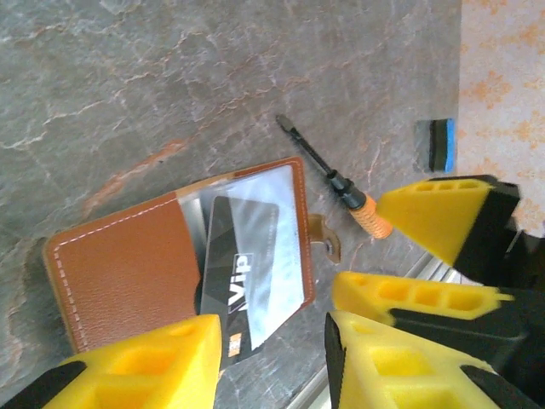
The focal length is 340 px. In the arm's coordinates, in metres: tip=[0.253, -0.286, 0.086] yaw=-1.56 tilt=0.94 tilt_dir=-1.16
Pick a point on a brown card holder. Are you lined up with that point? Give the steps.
Brown card holder: at (123, 273)
Where the gripper would land if lowered vertically: (152, 281)
Offset right in the picture ≈ -0.011 m
Offset up in the picture ≈ 0.006 m
Picture right, in the arm's axes = (cos(yaw), sin(yaw)) = (cos(-1.56), sin(-1.56)) = (0.011, -1.000)
Picture up, in the arm's axes = (-sin(yaw), cos(yaw)) = (1.000, 0.011)
Move = offset right × picture right + offset up × picture up = -0.011 × (0.011, -1.000) + 0.006 × (1.000, 0.011) = (0.006, 0.011) m
Target = tip + move = (0.253, -0.286) + (0.006, 0.011) = (0.259, -0.275) m
Length of the move = √(0.006² + 0.011²) = 0.013 m
Lined up (within 0.02 m)? 0.013 < 0.02, so yes
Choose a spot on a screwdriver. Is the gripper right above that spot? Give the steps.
Screwdriver: at (360, 204)
Where the gripper would land if lowered vertically: (152, 281)
Offset right in the picture ≈ 0.179 m
Offset up in the picture ≈ 0.011 m
Picture right, in the arm's axes = (cos(yaw), sin(yaw)) = (cos(-1.56), sin(-1.56)) = (0.011, -1.000)
Picture up, in the arm's axes = (-sin(yaw), cos(yaw)) = (1.000, 0.011)
Move = offset right × picture right + offset up × picture up = 0.179 × (0.011, -1.000) + 0.011 × (1.000, 0.011) = (0.013, -0.179) m
Target = tip + move = (0.253, -0.286) + (0.013, -0.179) = (0.266, -0.465) m
Length of the move = √(0.013² + (-0.179)²) = 0.179 m
Lined up (within 0.02 m)? 0.179 ≥ 0.02, so no
